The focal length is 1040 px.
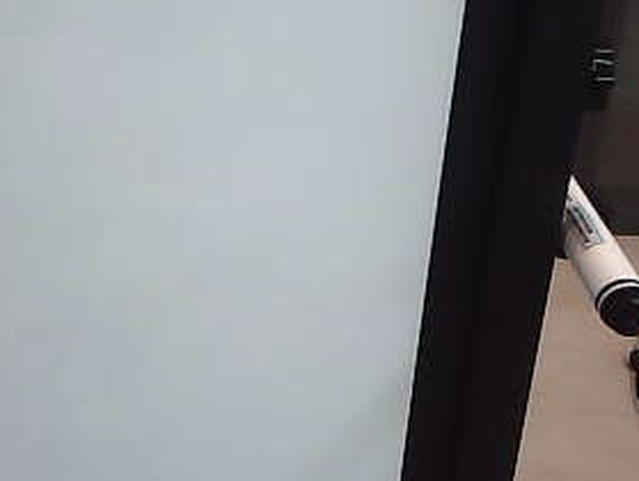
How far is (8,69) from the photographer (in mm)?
312

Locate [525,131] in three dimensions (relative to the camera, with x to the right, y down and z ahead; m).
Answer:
(0.062, -0.033, 0.316)

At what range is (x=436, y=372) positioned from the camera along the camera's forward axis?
0.37 metres

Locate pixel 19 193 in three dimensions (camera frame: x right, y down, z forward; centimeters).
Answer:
(-9.8, -1.5, 33.4)

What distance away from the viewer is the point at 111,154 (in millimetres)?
329

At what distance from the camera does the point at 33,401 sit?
37.4cm

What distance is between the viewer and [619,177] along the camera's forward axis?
231.8 cm

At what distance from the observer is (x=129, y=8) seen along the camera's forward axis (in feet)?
1.00

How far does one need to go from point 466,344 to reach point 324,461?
0.240ft

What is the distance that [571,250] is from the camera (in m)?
0.33

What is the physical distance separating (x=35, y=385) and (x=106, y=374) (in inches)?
1.02

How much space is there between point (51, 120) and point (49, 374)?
9.8 cm

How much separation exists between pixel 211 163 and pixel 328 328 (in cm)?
7.5

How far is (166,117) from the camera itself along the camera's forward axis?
1.062 ft

